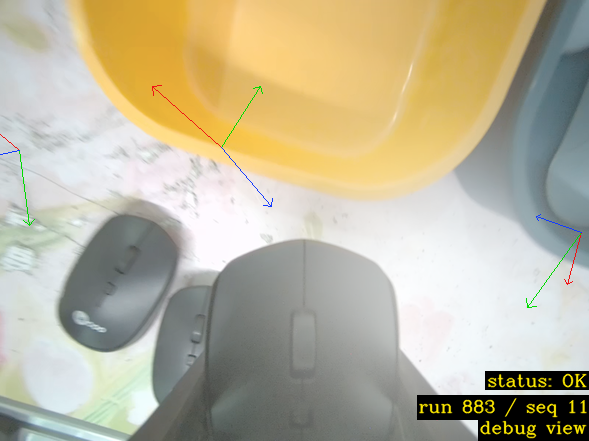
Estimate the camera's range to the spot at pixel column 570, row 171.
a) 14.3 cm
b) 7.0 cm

a) 14.3 cm

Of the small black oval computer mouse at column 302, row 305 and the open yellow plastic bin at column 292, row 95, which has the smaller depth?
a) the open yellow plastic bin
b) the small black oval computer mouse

b) the small black oval computer mouse

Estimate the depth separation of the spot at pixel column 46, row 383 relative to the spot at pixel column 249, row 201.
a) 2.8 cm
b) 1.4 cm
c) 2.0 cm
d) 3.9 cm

d) 3.9 cm

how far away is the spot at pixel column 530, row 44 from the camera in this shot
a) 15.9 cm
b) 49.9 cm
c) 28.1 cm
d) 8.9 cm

d) 8.9 cm

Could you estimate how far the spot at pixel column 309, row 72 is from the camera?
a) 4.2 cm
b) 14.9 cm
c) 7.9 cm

b) 14.9 cm

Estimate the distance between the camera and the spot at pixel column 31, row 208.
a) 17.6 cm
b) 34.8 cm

a) 17.6 cm

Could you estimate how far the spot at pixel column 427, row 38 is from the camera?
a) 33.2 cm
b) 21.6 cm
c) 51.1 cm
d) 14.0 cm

d) 14.0 cm

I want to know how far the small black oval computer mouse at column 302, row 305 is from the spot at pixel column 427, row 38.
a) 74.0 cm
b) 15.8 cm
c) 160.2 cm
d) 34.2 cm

b) 15.8 cm

